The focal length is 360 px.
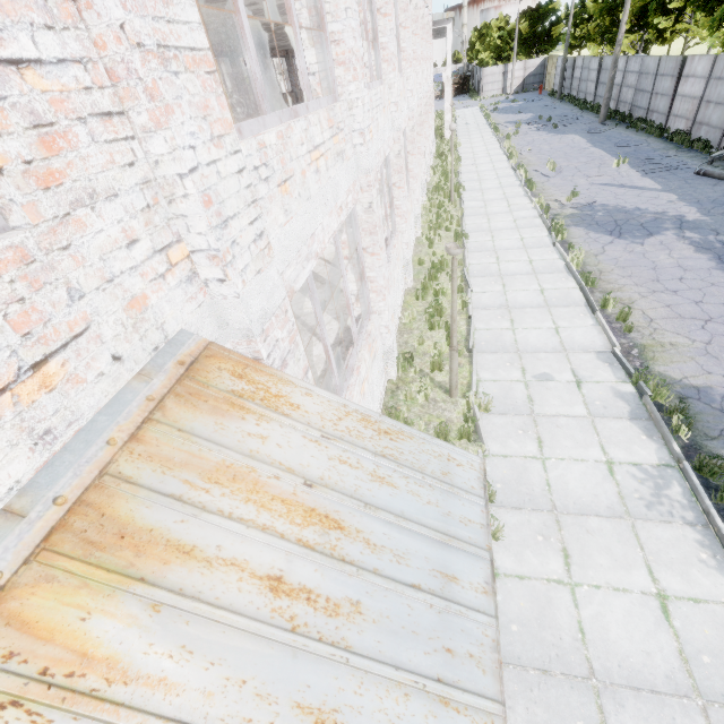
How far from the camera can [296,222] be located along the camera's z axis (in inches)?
139

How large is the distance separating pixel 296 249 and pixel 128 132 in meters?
1.89

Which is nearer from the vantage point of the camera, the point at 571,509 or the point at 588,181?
the point at 571,509

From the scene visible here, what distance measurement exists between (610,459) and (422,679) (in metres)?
6.20

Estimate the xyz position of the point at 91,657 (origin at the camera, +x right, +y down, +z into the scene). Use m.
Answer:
(-0.79, 0.87, 1.06)

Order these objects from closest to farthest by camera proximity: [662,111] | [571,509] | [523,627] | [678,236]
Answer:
[523,627] < [571,509] < [678,236] < [662,111]

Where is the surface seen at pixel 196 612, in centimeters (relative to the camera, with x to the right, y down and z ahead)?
(-56, 84, 122)

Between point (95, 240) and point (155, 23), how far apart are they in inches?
39.2

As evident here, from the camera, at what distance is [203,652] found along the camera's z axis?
116 cm

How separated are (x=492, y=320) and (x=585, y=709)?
7674 mm

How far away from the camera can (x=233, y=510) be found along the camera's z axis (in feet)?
4.85

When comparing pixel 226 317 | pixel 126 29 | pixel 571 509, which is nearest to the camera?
pixel 126 29

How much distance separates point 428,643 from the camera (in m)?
1.43

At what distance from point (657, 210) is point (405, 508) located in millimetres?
17330

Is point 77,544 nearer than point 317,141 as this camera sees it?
Yes

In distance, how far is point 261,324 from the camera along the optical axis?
2.47m

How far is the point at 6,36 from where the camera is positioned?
1.22 m

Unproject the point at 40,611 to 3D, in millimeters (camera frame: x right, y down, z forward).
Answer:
(-964, 747, 1084)

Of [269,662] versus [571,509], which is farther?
[571,509]

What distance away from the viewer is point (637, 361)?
776 centimetres

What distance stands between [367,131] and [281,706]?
6406mm

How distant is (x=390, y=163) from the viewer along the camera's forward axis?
9672mm

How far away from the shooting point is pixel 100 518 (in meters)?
1.29
